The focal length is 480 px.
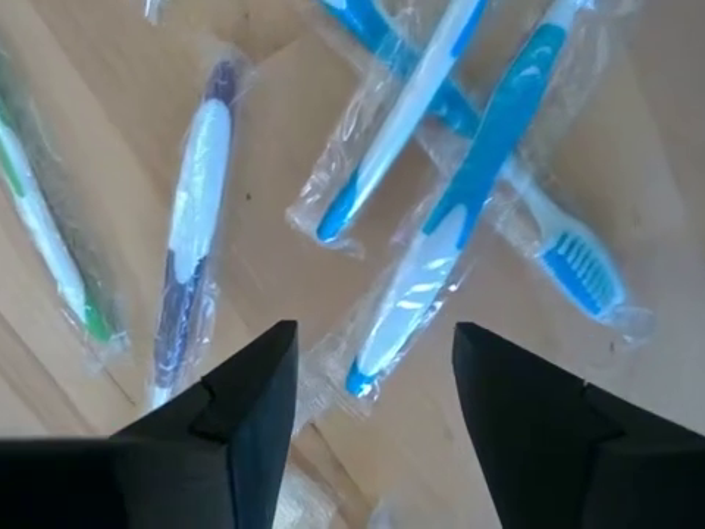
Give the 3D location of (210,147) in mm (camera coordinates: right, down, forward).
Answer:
(-43, -35, 143)

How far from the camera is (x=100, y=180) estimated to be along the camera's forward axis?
15.8 centimetres

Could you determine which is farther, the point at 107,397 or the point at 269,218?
the point at 107,397

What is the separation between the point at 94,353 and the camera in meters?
0.187

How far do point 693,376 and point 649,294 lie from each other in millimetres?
33

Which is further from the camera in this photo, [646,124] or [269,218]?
[269,218]

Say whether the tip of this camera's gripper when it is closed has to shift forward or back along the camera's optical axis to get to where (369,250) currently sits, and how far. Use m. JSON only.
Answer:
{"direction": "forward", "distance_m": 0.044}

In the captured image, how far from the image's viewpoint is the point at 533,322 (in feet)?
0.509

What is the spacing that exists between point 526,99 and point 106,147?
13.0 centimetres

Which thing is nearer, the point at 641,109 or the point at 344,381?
the point at 641,109

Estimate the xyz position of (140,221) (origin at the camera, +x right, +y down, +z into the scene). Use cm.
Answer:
(-7.3, -1.5, 16.2)

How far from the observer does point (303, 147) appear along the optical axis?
14.4 centimetres

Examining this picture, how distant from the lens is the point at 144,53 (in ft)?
0.462

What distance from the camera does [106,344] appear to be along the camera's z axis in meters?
0.179

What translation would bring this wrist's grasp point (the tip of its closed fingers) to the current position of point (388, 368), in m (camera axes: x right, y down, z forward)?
(0.006, 0.018, 0.059)

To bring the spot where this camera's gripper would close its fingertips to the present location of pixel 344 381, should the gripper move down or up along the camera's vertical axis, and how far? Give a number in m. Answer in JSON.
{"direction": "down", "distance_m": 0.024}

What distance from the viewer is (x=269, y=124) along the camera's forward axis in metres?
0.143

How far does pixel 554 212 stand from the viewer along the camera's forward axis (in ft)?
0.454

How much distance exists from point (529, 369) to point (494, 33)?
0.091 m

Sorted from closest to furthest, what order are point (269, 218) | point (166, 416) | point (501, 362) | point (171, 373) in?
point (166, 416), point (501, 362), point (269, 218), point (171, 373)

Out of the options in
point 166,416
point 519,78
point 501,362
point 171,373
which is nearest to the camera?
point 166,416

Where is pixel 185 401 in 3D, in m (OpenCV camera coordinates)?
(-0.024, 0.019, 0.067)

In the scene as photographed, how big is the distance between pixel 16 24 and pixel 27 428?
0.169 metres

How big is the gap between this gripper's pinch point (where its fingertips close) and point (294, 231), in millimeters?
59

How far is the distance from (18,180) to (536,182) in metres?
0.167

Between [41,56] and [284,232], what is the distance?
0.094 m

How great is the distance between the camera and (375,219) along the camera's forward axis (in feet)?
0.491
